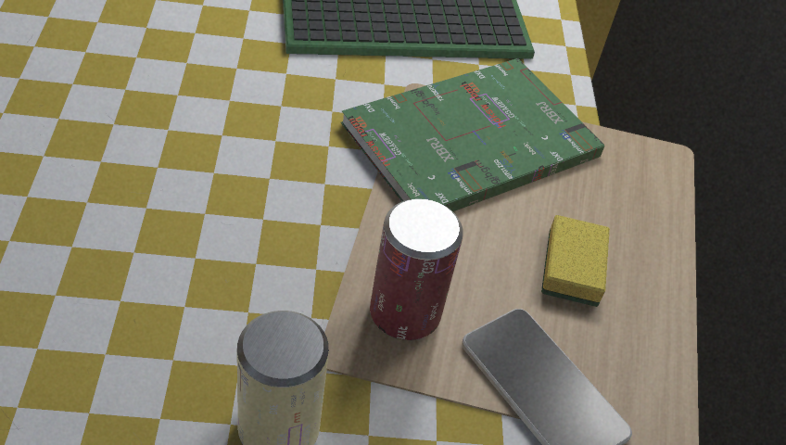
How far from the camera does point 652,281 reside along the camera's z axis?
902mm

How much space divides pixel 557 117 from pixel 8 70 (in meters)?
0.61

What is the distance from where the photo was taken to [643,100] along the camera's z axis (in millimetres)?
1916

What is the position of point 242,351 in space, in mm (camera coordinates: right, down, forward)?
(-107, 92, 651)

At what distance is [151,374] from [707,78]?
117.8cm

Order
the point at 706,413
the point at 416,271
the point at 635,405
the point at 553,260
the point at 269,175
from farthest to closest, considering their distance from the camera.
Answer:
the point at 706,413 > the point at 269,175 > the point at 553,260 > the point at 635,405 > the point at 416,271

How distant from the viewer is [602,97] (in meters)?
2.22

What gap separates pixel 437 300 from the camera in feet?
2.57

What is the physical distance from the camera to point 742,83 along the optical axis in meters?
1.45

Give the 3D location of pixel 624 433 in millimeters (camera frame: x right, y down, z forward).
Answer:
(195, 178, 772)

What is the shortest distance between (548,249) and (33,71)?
1.927ft

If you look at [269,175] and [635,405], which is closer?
[635,405]

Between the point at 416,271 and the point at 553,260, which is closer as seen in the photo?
the point at 416,271

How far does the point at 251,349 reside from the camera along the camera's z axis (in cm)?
65.3

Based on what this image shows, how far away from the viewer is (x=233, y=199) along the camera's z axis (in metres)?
0.91

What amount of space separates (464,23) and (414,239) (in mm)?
475

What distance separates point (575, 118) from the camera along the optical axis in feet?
3.37
